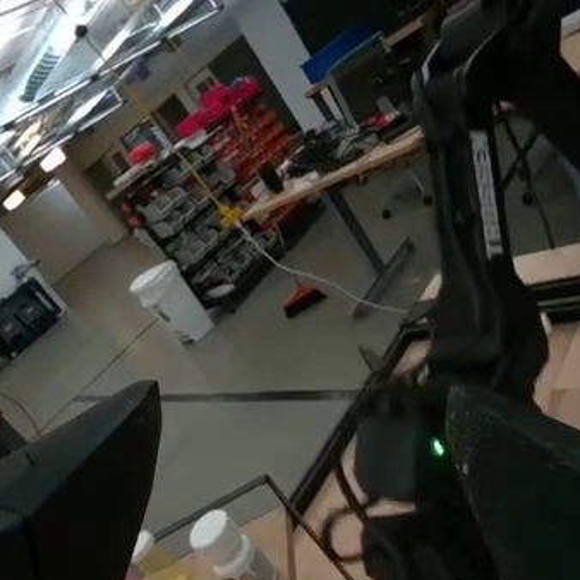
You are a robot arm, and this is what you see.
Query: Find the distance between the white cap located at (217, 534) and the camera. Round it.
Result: 39 cm
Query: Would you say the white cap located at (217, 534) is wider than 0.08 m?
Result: no
